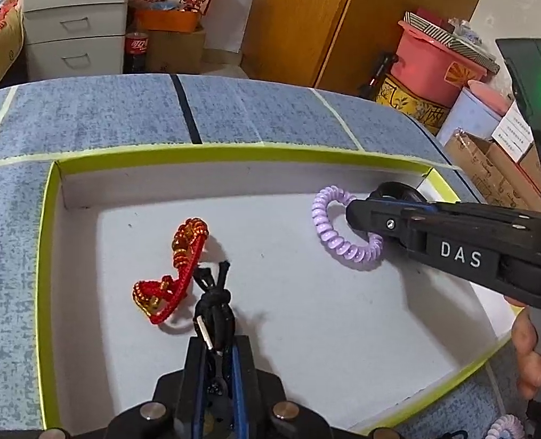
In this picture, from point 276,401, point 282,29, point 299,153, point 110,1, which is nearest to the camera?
point 276,401

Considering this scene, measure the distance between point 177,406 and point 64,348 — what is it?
0.06m

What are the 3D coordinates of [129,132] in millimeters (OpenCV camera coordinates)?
(-97, -64, 211)

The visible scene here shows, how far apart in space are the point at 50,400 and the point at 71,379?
0.94 inches

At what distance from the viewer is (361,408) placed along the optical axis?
0.13 metres

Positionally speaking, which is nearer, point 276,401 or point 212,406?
point 276,401

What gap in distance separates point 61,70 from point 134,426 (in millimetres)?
1330

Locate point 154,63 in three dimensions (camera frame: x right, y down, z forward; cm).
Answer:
(-50.1, -73.9, 132.9)

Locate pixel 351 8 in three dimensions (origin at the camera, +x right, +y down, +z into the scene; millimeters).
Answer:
(276, -658, 846)

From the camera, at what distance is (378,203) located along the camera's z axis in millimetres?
188

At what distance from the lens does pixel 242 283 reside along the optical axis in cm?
15.6

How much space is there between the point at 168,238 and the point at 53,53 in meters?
1.22

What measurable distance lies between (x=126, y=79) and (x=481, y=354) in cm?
36.2

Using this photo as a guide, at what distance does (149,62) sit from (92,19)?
0.43 m

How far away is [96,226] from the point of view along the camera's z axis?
15.1 centimetres

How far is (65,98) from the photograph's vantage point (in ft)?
0.73

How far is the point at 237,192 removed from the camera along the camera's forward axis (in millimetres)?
196

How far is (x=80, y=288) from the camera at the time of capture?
0.411 feet

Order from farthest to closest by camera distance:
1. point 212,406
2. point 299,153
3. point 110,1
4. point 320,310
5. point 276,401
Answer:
1. point 110,1
2. point 299,153
3. point 320,310
4. point 212,406
5. point 276,401

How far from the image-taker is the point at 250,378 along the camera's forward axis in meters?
0.09

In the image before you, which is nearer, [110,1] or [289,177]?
[289,177]

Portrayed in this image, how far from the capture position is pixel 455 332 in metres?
0.18

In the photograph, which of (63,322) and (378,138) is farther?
(378,138)
